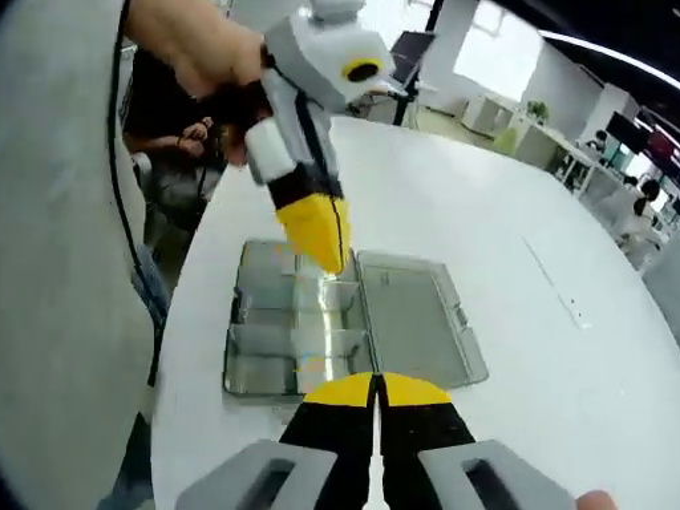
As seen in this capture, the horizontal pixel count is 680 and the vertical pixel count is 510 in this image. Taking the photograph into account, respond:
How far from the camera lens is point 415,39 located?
2.447 ft

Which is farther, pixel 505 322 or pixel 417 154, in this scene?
pixel 417 154

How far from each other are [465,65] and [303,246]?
5.121 m

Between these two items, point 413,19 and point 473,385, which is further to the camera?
point 413,19

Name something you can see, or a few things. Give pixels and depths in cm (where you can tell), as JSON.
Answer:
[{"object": "clear plastic compartment box", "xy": [268, 348]}, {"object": "thin stick", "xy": [550, 278], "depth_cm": 42.9}, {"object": "white table", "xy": [545, 377], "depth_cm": 27.4}]

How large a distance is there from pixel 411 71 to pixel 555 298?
77.1 centimetres

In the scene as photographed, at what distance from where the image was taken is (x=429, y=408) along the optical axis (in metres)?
0.080

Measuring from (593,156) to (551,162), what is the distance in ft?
2.371

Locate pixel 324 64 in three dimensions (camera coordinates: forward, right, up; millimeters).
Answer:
(137, -12, 112)

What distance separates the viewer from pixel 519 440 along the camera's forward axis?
21.2 centimetres

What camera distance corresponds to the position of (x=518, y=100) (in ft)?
12.463

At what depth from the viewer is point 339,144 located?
0.605m

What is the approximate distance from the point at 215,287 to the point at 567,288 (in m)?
0.602

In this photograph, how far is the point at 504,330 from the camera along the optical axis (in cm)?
32.2

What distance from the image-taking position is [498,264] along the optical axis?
41.7 cm

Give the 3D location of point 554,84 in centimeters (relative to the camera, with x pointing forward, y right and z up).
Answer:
(338.4, 399.2, 327.5)

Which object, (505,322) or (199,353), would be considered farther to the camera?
(505,322)

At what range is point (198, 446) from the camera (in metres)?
0.171
